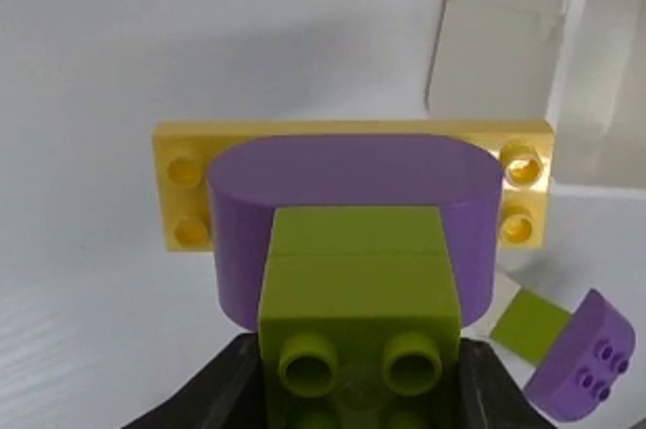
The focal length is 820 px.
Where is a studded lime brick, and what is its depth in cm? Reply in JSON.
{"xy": [359, 311], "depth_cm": 12.8}
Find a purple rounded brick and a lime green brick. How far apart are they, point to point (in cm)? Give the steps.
Purple rounded brick: at (567, 386), depth: about 38.5 cm
Lime green brick: at (534, 321), depth: about 41.1 cm
Offset across the image: about 3.1 cm
Depth offset = 41.1 - 38.5 = 2.6 cm
Straight-line distance = sqrt(offset across the image^2 + depth offset^2) = sqrt(3.1^2 + 2.6^2) = 4.0 cm
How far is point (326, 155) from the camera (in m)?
0.18
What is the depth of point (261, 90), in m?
0.34
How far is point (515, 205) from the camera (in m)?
0.20
